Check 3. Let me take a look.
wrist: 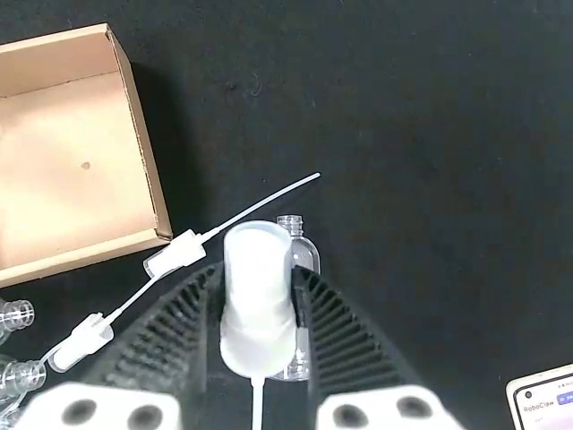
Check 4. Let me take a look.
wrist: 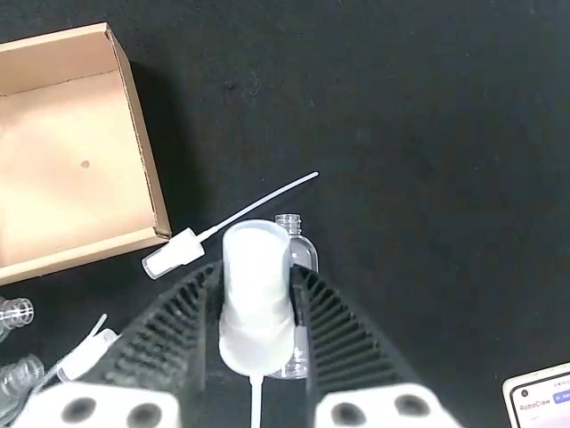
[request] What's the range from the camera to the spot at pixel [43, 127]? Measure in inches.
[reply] 12.1 inches
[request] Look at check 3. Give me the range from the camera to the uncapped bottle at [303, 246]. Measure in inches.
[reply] 10.9 inches
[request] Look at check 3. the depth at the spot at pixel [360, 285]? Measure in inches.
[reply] 12.2 inches
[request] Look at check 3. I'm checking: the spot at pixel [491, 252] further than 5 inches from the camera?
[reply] yes
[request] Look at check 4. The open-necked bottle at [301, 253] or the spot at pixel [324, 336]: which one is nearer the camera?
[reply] the spot at pixel [324, 336]
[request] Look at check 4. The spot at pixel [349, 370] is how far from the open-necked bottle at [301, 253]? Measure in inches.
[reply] 7.4 inches
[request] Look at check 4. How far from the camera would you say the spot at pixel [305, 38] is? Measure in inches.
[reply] 12.7 inches
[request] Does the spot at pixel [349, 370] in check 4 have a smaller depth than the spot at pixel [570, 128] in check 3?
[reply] yes
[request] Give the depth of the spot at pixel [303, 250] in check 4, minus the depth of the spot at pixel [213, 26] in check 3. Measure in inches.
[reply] -1.7 inches
